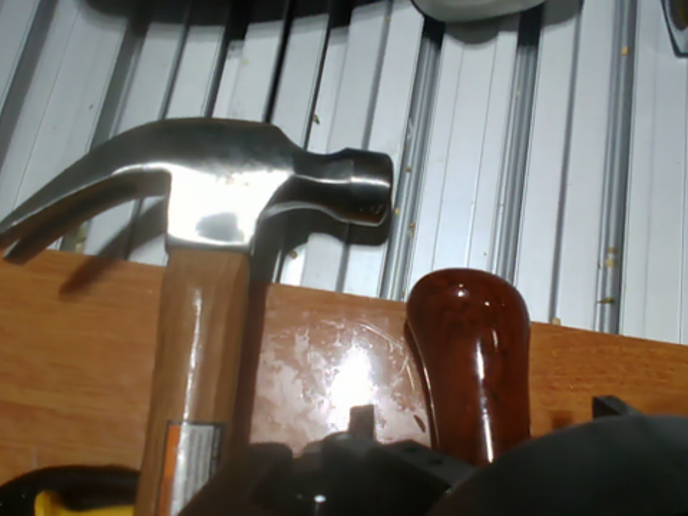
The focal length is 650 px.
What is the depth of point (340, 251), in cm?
28.0
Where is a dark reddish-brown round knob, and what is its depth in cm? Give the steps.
Position in the image: (467, 320)
Opposite edges: (424, 367), (528, 366)
Apparent span = √((528 − 424)² + (367 − 366)²) = 104 px
True span ≈ 3.5 cm
Depth = focal length × true span ÷ apparent span = 650 × 3.5 ÷ 104 = 21.9 cm
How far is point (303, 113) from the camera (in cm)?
29.9
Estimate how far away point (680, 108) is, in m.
0.30
